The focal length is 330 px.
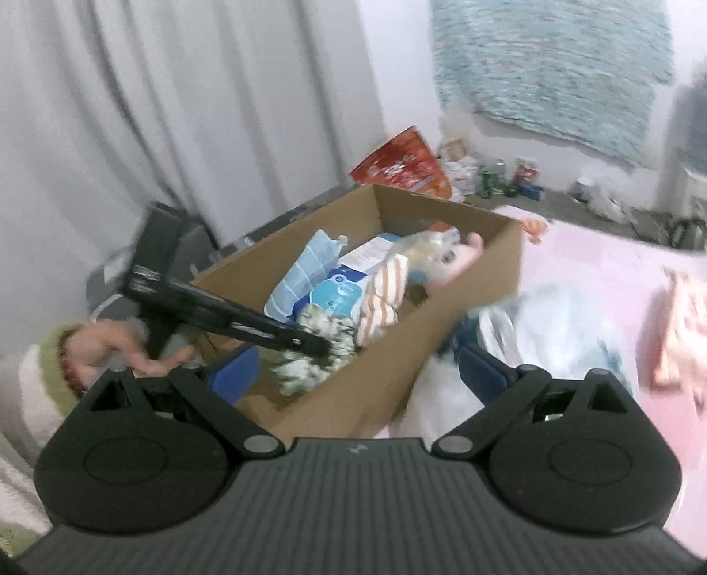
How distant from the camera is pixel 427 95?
155.8cm

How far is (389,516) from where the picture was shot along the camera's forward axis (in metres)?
0.042

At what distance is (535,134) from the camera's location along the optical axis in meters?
1.418

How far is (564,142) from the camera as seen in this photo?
1.329m

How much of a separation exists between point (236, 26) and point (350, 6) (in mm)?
516

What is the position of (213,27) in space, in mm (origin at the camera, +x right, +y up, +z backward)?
(-624, 1087, -973)

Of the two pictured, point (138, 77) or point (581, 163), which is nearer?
point (138, 77)

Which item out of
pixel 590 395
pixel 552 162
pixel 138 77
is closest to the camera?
pixel 590 395

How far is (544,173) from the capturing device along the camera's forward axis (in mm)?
1516

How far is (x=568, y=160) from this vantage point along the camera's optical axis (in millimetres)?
1372

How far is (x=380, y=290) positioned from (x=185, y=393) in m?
0.341

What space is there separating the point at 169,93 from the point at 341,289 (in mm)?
1199

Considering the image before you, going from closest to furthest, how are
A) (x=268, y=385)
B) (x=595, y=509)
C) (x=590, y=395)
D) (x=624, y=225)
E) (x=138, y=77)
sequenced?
(x=595, y=509), (x=590, y=395), (x=268, y=385), (x=138, y=77), (x=624, y=225)

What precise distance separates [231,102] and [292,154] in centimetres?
40.0

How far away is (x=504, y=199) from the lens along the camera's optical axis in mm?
1558

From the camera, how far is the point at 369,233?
581mm

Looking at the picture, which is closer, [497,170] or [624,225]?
[624,225]

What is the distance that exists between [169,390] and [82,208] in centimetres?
145.9

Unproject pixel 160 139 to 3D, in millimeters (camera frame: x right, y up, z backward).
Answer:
(-818, 590, -1066)

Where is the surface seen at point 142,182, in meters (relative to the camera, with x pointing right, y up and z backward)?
(-0.928, 0.433, -1.130)

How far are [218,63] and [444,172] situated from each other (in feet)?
4.029

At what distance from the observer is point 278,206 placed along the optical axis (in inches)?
59.23

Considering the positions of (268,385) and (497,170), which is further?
(497,170)
